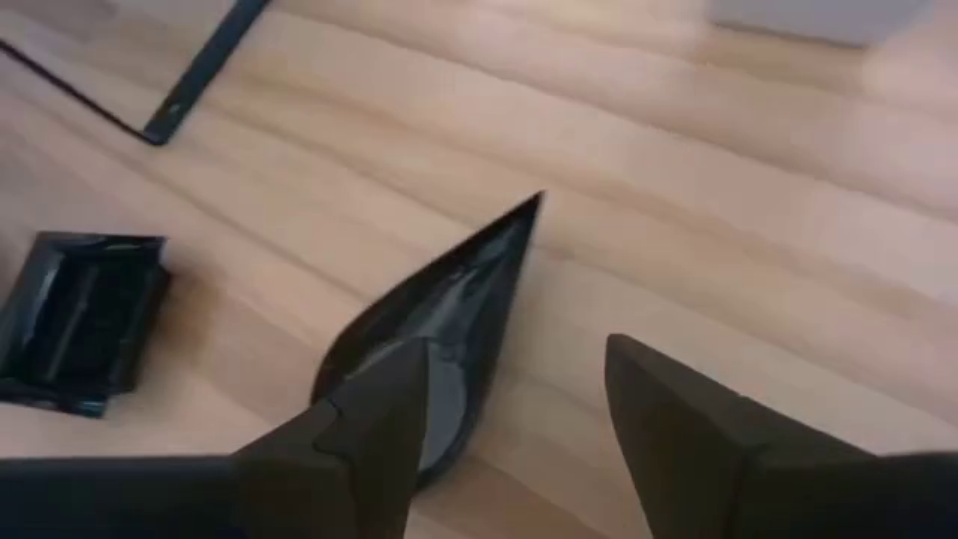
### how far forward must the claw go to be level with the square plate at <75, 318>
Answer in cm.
6.5 centimeters ahead.

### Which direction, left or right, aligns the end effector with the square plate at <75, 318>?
From what I can see, left.

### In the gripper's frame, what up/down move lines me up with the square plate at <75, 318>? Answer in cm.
Shift 2.2 centimeters down.

